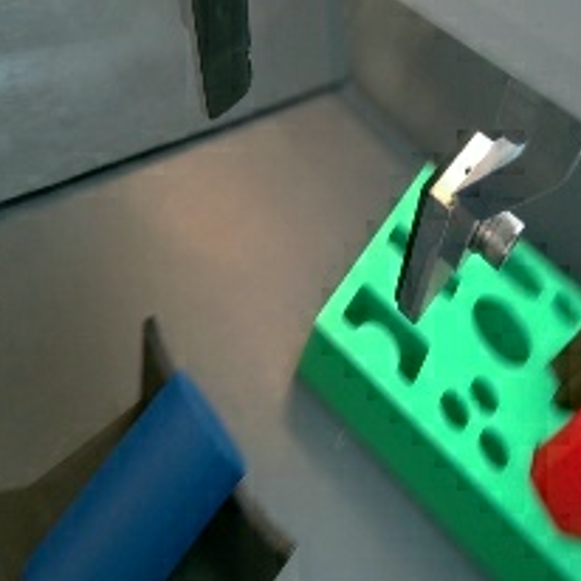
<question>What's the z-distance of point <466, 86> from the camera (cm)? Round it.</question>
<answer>51</answer>
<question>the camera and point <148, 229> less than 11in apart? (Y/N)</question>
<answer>N</answer>
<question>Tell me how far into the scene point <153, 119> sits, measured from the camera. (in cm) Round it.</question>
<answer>41</answer>
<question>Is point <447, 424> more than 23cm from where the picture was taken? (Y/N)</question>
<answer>Y</answer>
